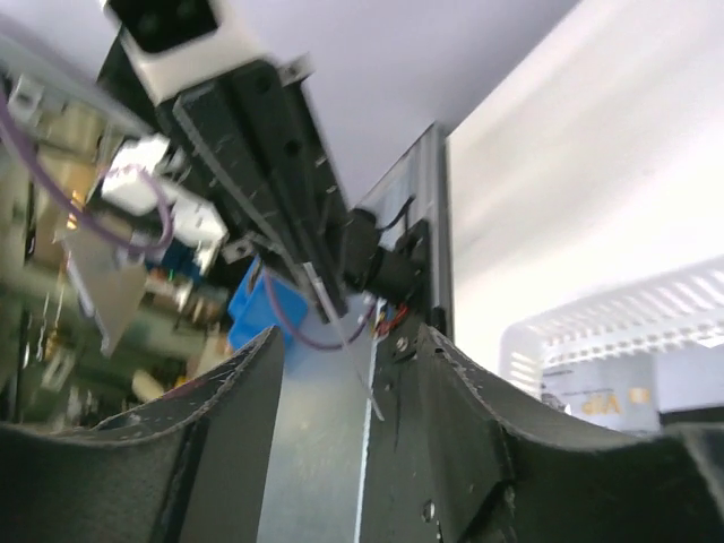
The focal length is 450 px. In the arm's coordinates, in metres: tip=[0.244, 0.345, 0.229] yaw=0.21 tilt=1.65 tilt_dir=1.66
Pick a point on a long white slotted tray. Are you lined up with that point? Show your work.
Long white slotted tray: pixel (660, 313)
Spot straight below the gripper: (681, 487)
Error right in the image: about 0.040 m (measured parallel to the ground, though from here the point appears left of the landing spot)
Error up in the image: about 0.093 m
Image right, in the arm's axes = (cos(yaw), sin(yaw)) = (cos(0.21), sin(0.21)) = (0.978, 0.208)
Image up, in the arm's axes = (-sin(yaw), cos(yaw)) = (-0.208, 0.978)
Move = error right * image right + error up * image up = 0.040 * (0.978, 0.208) + 0.093 * (-0.208, 0.978) = (0.020, 0.099) m
New position = tip + move = (0.244, 0.345) + (0.020, 0.099) = (0.264, 0.444) m
Length of the move = sqrt(0.020^2 + 0.099^2) = 0.101 m
Lined up (within 0.02 m)? 0.101 >= 0.02, so no
